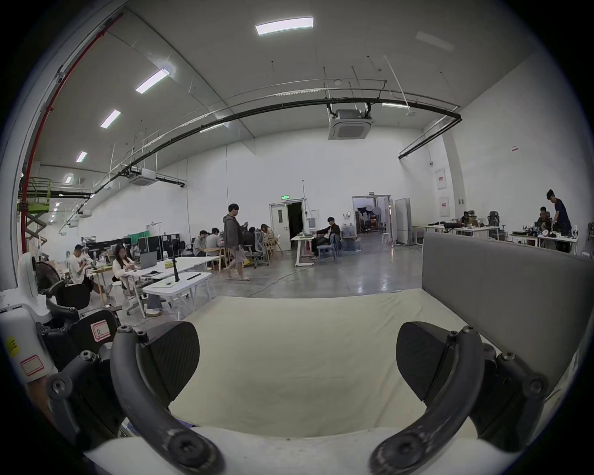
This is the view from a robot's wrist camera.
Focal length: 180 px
Need depth of the point at <448, 269> from the camera.
3.0 feet
Which is the more distant of the point at <344, 370> and the point at <229, 306>?
The point at <229, 306>
Quick one: depth of the point at <170, 282>?
4.2 feet
Which has the lower depth value, the point at <277, 254> or the point at <426, 241>?
The point at <426, 241>
How far back from the lens is the point at <326, 317>?
3.7 feet
